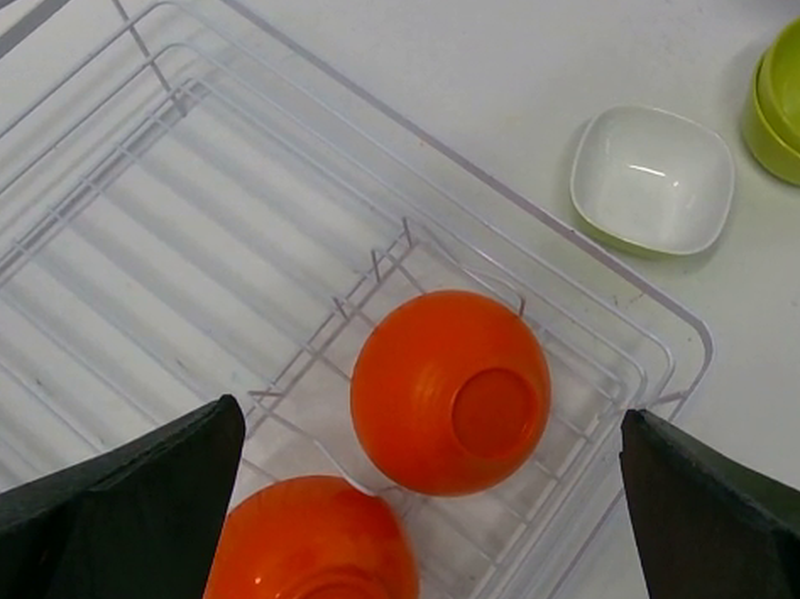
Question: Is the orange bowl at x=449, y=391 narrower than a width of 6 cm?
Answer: no

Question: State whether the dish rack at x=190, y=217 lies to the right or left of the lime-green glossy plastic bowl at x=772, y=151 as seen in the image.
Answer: left

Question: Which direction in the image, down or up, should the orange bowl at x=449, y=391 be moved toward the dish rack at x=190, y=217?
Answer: up

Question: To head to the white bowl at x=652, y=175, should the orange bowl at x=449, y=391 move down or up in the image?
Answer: up

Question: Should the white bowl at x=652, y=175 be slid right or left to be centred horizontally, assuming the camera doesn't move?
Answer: left

